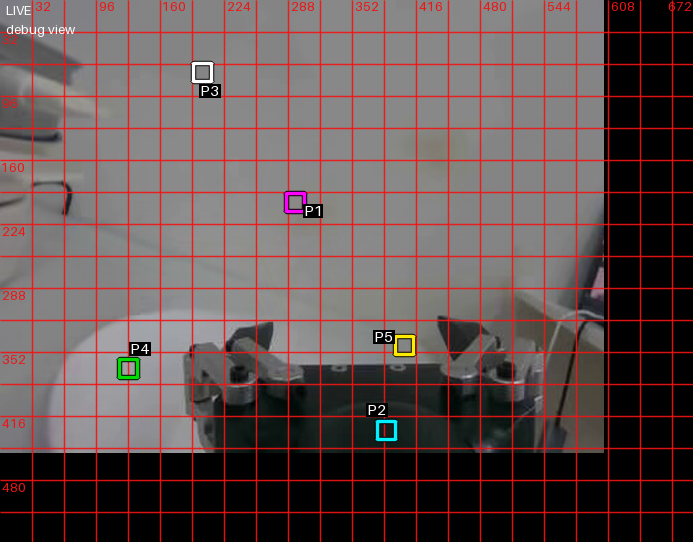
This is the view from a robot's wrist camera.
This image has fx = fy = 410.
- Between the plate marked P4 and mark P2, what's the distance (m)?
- 0.269 m
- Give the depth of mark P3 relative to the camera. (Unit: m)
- 0.653 m
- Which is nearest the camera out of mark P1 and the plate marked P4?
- the plate marked P4
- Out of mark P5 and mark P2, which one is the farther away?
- mark P5
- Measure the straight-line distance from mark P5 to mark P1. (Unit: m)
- 0.294 m
